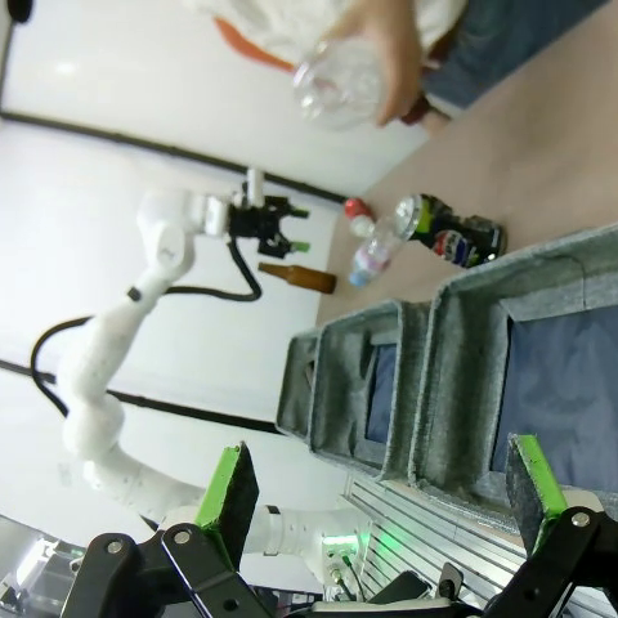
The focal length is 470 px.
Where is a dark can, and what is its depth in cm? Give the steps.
Pixel: (470, 241)
Edge pixels: (439, 255), (455, 215)
Size in the image = sqrt((455 - 439)^2 + (255 - 215)^2) = 43 px
Actual size ≈ 5.0 cm
Distance = focal length * actual size / size in the image = 470 * 5.0 / 43 = 54.7 cm
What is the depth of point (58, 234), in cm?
139.0
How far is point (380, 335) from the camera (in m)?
0.773
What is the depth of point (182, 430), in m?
1.427
